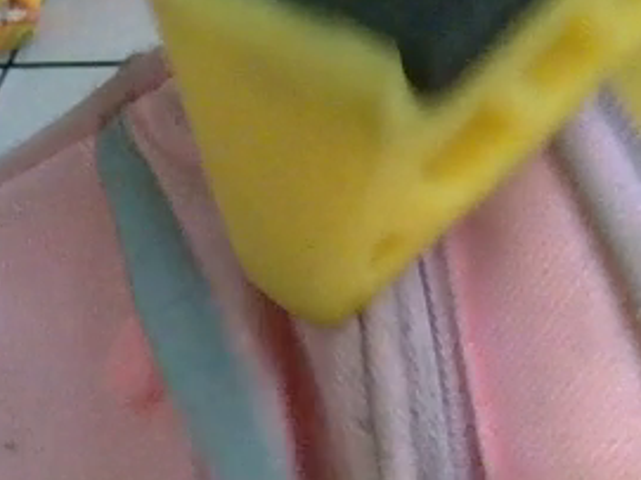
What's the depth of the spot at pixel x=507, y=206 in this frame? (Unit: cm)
10.6 centimetres
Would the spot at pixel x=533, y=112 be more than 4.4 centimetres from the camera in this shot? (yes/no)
Yes
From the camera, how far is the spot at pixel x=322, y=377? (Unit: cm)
10.4 centimetres
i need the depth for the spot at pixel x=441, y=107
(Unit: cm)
7.8 centimetres
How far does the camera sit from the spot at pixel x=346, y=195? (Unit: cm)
8.7 centimetres
